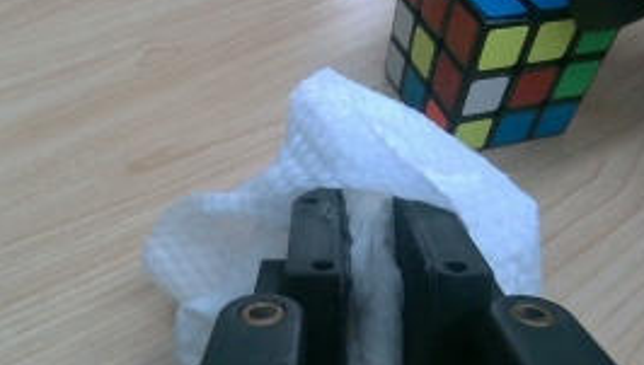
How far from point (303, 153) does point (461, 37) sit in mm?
89

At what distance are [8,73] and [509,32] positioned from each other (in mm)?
195

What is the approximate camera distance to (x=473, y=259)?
0.254 feet

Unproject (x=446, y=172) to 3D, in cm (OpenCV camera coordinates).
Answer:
(2.5, -0.2, 10.5)

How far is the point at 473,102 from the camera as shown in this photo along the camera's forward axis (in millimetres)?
183

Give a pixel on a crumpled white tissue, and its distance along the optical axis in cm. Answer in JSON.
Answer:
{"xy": [349, 143], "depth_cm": 10.3}

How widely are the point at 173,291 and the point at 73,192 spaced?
6.2 centimetres

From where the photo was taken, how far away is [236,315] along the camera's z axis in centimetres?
7.0

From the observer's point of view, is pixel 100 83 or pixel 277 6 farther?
pixel 277 6

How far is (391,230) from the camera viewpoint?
0.313 feet

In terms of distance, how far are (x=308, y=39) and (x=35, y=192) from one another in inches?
5.26

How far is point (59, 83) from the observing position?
21.6cm

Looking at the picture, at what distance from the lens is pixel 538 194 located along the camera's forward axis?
0.621 ft

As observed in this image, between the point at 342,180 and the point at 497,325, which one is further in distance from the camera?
the point at 342,180

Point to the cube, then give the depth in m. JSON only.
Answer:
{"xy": [490, 39], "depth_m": 0.164}

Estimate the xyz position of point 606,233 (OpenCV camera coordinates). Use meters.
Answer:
(0.097, 0.017, 0.179)

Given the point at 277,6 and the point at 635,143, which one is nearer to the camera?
the point at 635,143

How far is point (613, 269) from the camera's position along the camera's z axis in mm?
169

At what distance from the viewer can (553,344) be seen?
0.205 feet
